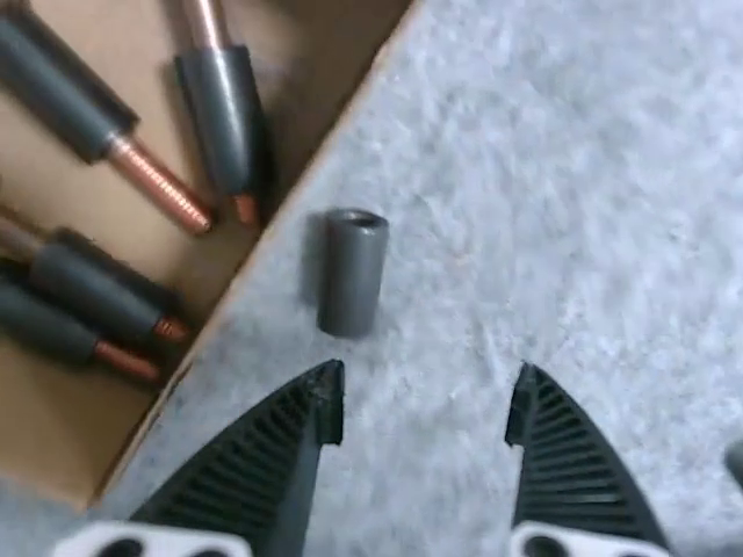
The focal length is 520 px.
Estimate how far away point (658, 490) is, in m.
0.20
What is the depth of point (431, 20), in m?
0.14
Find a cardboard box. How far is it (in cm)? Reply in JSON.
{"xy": [47, 431], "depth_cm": 14.2}
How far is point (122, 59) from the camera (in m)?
0.14
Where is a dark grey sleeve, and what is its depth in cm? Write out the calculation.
Pixel: (351, 270)
Endpoints: (349, 337), (357, 209)
Span in the image = √((357 − 349)² + (337 − 209)²) = 128 px
True span ≈ 3.9 cm
Distance = focal length × true span / span in the image = 520 × 3.9 / 128 = 15.8 cm
